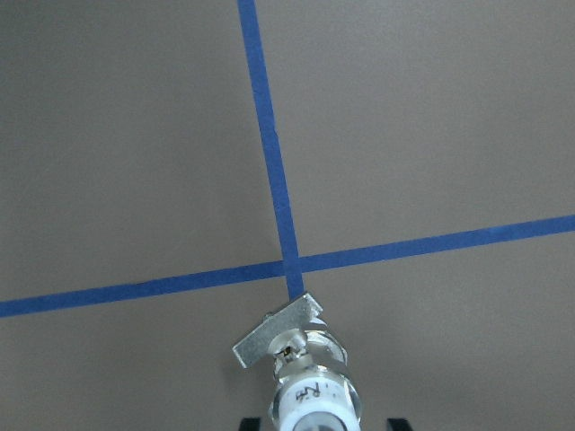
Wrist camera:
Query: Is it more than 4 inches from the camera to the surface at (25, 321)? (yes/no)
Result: Yes
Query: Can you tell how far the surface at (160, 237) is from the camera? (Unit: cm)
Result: 25.5 centimeters
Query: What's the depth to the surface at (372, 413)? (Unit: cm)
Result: 26.7 centimeters
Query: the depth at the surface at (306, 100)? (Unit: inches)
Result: 9.7 inches
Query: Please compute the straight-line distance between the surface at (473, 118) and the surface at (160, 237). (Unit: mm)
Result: 202 millimeters
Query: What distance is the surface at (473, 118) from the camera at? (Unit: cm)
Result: 24.8 centimeters
